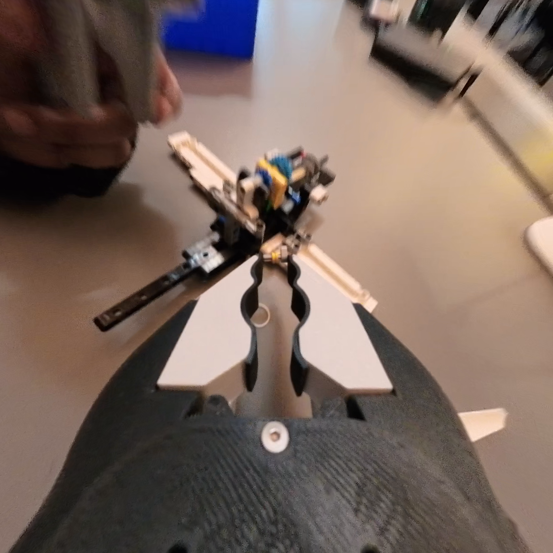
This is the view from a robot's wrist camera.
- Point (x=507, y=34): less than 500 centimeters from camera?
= yes
